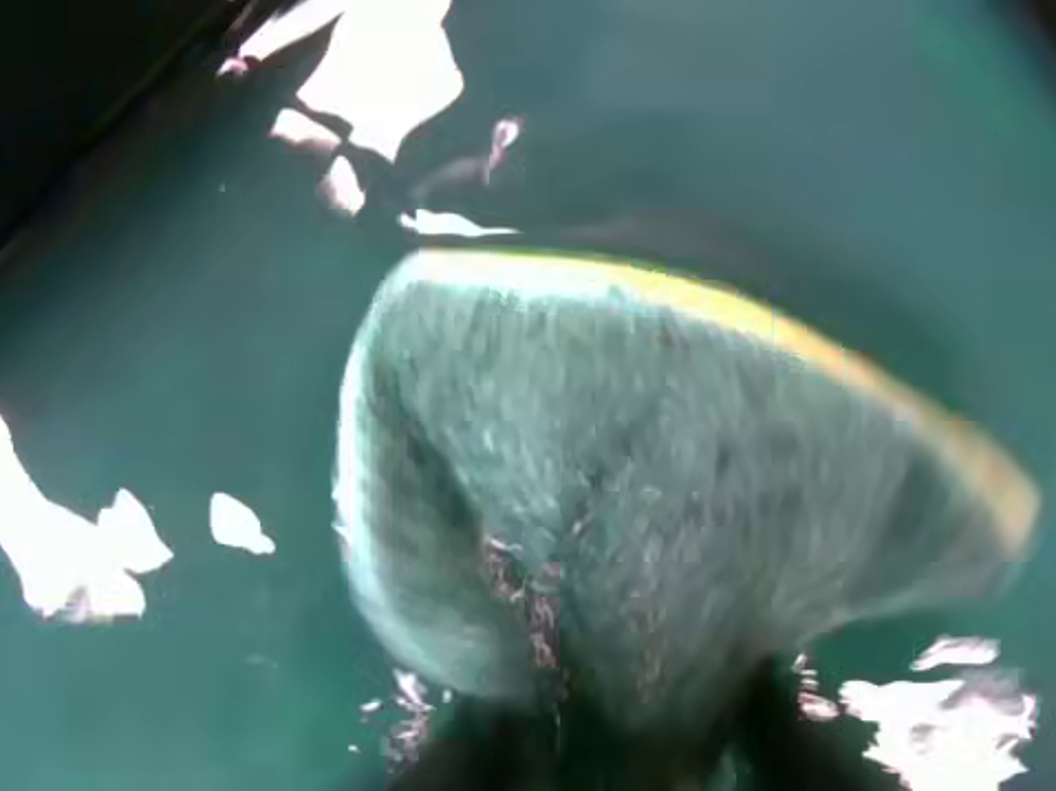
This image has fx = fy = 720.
How far should the jaws open to grab the sponge?
Answer:
approx. 5.3 centimeters
how long the sponge is?
Answer:
approx. 8.7 centimeters
What depth would a depth sensor at the camera report for the sponge?
Answer:
approx. 8.3 centimeters
